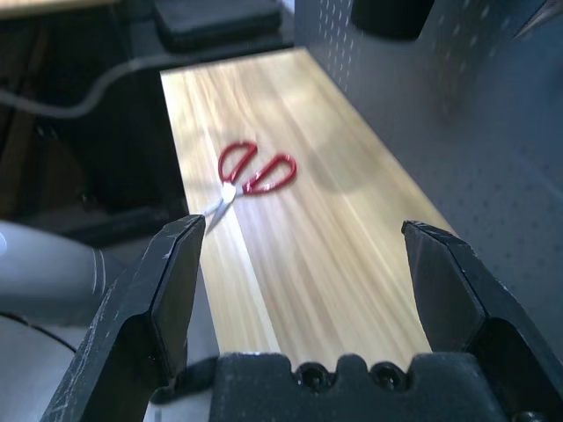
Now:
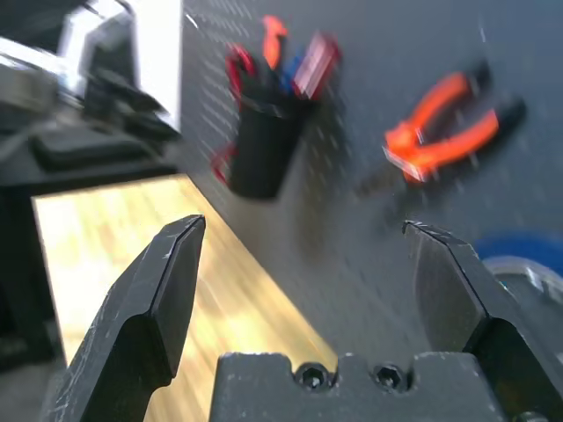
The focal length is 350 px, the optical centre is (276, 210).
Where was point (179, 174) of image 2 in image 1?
[297, 47]
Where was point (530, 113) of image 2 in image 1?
out of view
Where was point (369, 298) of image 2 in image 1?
[530, 175]
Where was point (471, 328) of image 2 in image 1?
on the gripper
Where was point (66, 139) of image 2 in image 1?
[186, 18]
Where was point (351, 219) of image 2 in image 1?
[522, 65]
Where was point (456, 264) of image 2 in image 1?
on the gripper
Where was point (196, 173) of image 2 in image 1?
[315, 44]
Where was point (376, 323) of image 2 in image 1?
[533, 208]
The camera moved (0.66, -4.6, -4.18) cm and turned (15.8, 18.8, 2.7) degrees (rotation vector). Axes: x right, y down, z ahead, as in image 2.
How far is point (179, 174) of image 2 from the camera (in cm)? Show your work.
Match in image 1: (297, 47)
Lens distortion: small
Corrected for the turn = (297, 47) rotated by (-15.8, -18.8, -2.7) degrees = (177, 152)
Shift in y = 152 − 174 = -22 px
Pixels from centre = 152 − 210 = -58 px
Depth = (focal length × move down − pixels from centre × move ahead) ÷ shift = (350 × (-4.6) − (-58) × (-4.18)) ÷ (-22) = (-1610 − 242.44) ÷ (-22) = -1852.44 ÷ (-22) = 84.2 cm
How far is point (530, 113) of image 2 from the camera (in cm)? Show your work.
Match in image 1: out of view, so can't triangulate
Estimated depth ≈ 23.0 cm
